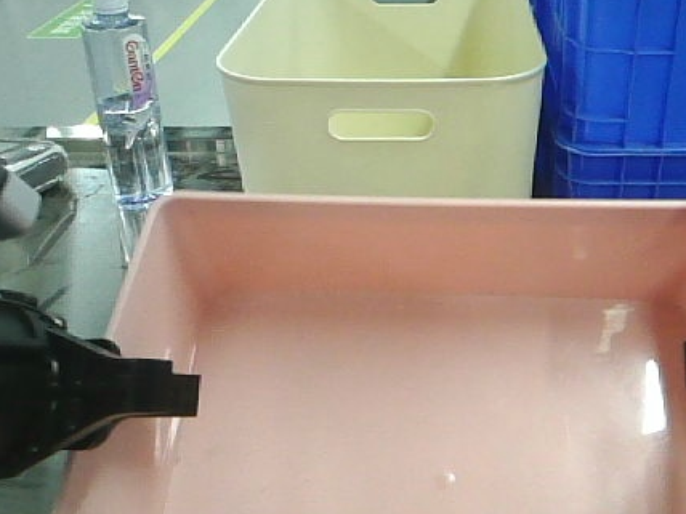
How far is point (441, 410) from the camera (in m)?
0.454
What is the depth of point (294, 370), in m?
0.467
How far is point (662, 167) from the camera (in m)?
0.622
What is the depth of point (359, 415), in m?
0.452
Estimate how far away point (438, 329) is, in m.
0.486
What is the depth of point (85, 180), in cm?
92.8
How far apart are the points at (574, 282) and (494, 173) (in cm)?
14.4
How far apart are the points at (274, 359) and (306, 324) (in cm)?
2.8
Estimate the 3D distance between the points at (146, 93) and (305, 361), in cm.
45.3
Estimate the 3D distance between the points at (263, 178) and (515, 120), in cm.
19.7
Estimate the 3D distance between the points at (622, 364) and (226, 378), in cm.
23.5
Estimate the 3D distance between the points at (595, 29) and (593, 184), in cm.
12.7
